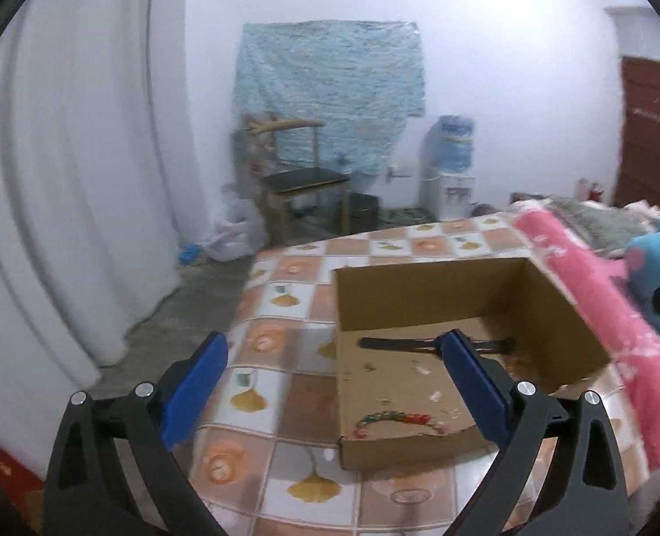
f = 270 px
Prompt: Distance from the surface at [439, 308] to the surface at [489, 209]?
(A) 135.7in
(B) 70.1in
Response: B

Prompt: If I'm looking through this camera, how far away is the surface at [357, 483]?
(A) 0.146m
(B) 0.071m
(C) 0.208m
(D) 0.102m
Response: C

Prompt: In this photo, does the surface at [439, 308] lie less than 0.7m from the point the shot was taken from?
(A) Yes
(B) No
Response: A

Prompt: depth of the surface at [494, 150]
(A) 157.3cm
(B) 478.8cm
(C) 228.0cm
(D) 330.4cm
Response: A

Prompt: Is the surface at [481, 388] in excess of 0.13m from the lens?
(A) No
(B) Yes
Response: A

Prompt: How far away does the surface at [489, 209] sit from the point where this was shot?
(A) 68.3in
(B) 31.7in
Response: A

